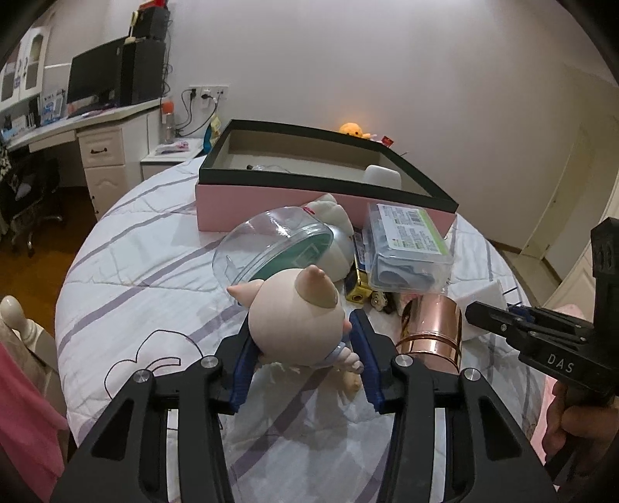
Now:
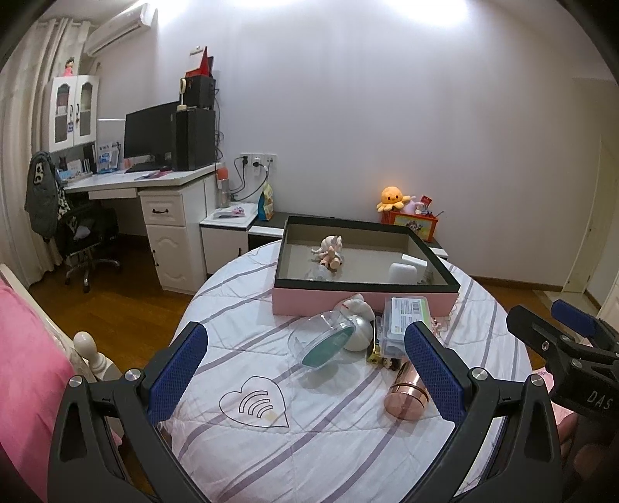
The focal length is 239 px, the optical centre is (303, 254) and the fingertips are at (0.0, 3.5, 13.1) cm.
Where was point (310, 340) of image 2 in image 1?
[251, 260]
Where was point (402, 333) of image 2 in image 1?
[407, 248]
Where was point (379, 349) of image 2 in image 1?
[367, 277]
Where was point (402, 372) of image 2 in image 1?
[410, 317]
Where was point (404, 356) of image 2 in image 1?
[408, 287]
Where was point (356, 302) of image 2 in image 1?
[327, 205]
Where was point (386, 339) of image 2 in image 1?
[378, 261]
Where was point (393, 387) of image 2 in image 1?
[401, 343]
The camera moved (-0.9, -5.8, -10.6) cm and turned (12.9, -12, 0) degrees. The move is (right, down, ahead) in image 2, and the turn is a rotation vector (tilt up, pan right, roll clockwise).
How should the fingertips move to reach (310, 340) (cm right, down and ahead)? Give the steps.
Match in image 1: (251, 260)
Lens distortion: too large to triangulate
Depth ≈ 23.8 cm
Right of the camera ≈ 0.8 cm
Down from the camera ≈ 9.0 cm
Offset = (right, down, depth) - fingertips = (0.8, 9.0, 23.8) - (0.0, 3.5, 13.1) = (0.8, 5.5, 10.7) cm
Between the fingers? no
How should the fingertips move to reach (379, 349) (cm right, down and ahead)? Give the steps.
Match in image 1: (367, 277)
Lens distortion: too large to triangulate
Depth ≈ 25.7 cm
Right of the camera ≈ 9.0 cm
Down from the camera ≈ 11.2 cm
Offset = (right, down, depth) - fingertips = (9.0, 11.2, 25.7) - (0.0, 3.5, 13.1) = (9.0, 7.7, 12.6) cm
Between the fingers? no
